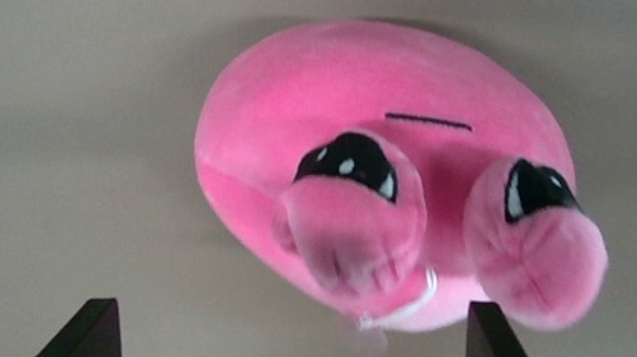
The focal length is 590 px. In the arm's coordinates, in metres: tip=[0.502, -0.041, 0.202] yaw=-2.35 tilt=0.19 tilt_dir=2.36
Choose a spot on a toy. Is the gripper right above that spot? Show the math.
Toy: at (386, 175)
Where the gripper would land: (313, 119)
Offset right in the picture ≈ 0.029 m
Offset up in the picture ≈ 0.033 m, after correcting for the viewing angle (in raw pixels, the point is below the landing spot)
Picture right, in the arm's axes = (cos(yaw), sin(yaw)) = (cos(-2.35), sin(-2.35)) = (-0.703, -0.711)
Picture up, in the arm's axes = (-sin(yaw), cos(yaw)) = (0.711, -0.703)
Move = offset right × picture right + offset up × picture up = 0.029 × (-0.703, -0.711) + 0.033 × (0.711, -0.703) = (0.003, -0.044) m
Target = tip + move = (0.502, -0.041) + (0.003, -0.044) = (0.505, -0.085) m
Length of the move = √(0.003² + (-0.044)²) = 0.044 m
Lined up (within 0.02 m)? 0.044 ≥ 0.02, so no
